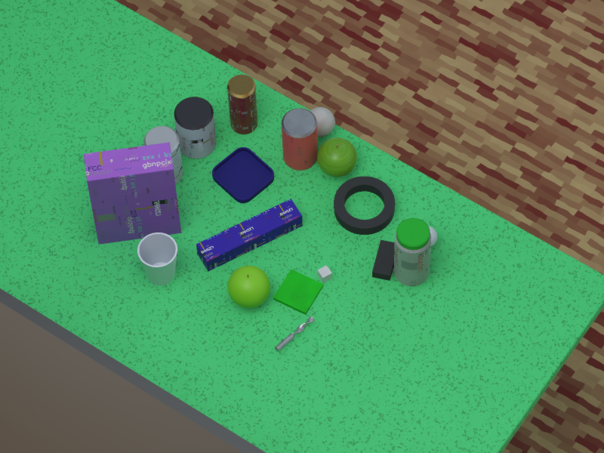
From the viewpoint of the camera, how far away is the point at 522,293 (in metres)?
4.334

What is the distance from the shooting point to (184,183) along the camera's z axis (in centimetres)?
446.8

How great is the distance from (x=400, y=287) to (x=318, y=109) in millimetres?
388

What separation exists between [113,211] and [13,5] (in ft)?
1.968

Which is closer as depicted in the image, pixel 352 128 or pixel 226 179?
pixel 226 179

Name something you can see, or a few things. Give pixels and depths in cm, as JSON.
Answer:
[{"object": "jar", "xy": [412, 252], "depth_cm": 423.4}, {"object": "cup", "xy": [158, 257], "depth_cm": 436.7}]

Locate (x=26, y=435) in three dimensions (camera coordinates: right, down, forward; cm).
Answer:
(-50.1, 38.0, 431.0)

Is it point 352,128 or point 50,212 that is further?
point 352,128

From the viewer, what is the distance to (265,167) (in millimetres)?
4478

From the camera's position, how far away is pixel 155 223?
436.7 cm

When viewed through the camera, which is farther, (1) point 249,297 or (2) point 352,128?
(2) point 352,128

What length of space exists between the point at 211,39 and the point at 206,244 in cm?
126.8

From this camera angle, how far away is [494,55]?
5.493 metres

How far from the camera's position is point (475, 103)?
542.7 centimetres

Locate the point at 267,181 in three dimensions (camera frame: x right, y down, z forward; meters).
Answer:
(-0.065, -0.084, 4.452)

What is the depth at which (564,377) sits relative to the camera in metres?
5.067

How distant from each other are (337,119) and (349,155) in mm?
997

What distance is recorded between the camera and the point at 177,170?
4426 millimetres
